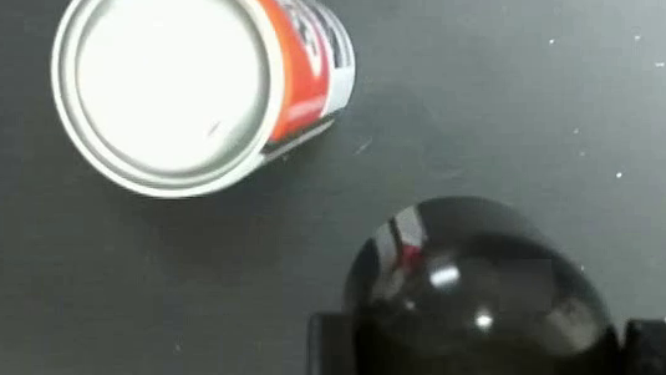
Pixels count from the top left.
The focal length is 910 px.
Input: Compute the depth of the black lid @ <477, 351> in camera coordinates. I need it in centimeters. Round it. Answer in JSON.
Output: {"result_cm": 16}
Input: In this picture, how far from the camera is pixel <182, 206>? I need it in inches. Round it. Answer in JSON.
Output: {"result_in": 14}
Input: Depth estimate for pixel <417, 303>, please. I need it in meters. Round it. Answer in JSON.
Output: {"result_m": 0.17}
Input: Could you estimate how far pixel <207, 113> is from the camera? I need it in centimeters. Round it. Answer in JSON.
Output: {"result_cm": 20}
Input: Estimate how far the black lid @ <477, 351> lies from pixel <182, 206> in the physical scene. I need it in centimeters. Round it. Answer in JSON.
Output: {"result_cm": 20}
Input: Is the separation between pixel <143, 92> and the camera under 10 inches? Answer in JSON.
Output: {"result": true}
